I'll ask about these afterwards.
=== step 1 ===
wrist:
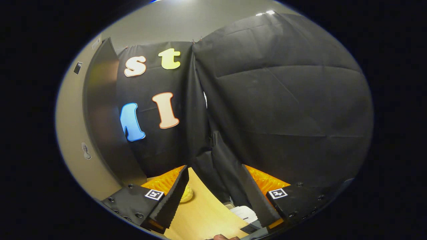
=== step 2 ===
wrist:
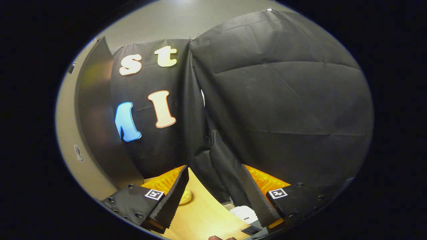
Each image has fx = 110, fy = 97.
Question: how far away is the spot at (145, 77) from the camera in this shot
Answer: About 0.617 meters

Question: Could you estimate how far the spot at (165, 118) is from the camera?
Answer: About 0.735 meters

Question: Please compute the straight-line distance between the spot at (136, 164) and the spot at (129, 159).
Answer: About 0.233 meters

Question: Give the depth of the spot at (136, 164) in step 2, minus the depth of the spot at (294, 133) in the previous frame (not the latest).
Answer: 0.189 meters

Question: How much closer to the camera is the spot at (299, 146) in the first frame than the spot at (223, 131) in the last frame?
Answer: 0.343 meters

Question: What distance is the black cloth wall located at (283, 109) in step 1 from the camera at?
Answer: About 0.401 meters

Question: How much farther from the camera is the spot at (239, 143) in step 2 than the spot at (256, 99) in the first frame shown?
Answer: 0.126 meters

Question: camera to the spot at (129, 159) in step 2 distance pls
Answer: About 0.404 meters

